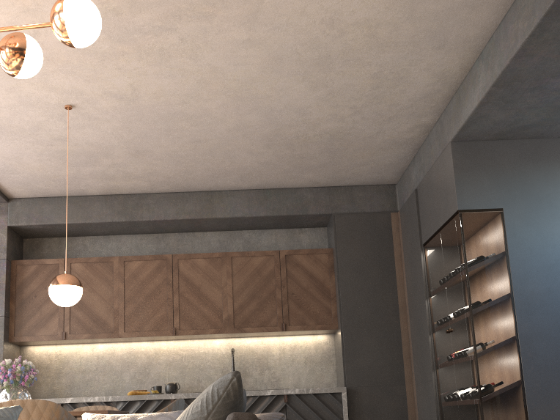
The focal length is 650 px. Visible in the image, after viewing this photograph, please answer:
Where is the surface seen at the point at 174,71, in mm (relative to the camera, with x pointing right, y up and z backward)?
(-736, 950, -4600)

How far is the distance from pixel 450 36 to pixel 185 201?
332 cm

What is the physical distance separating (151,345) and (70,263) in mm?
1216

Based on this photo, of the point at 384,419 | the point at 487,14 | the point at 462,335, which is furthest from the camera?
the point at 384,419

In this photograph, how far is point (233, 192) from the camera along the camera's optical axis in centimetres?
687

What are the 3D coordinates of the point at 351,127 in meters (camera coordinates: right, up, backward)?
(0.60, 0.69, -5.62)

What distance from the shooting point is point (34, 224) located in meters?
6.65

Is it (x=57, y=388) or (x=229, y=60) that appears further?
(x=57, y=388)

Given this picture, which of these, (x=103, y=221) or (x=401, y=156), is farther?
(x=103, y=221)

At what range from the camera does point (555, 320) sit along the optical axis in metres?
4.86

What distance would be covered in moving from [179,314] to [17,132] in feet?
7.87

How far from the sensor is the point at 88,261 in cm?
669

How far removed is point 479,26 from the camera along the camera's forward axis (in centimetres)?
435

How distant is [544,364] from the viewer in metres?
4.75

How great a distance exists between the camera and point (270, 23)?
416 centimetres

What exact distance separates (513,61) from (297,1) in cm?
138

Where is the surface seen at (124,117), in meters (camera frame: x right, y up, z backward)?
(-1.23, 0.73, -5.19)

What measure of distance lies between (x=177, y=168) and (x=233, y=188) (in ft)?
2.55

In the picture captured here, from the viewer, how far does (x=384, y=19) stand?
420 cm

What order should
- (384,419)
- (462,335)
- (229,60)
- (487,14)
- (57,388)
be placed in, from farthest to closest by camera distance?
1. (57,388)
2. (384,419)
3. (462,335)
4. (229,60)
5. (487,14)

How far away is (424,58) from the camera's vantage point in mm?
4664

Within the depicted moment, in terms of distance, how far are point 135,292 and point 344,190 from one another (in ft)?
7.99

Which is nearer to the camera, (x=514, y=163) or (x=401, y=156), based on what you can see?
(x=514, y=163)
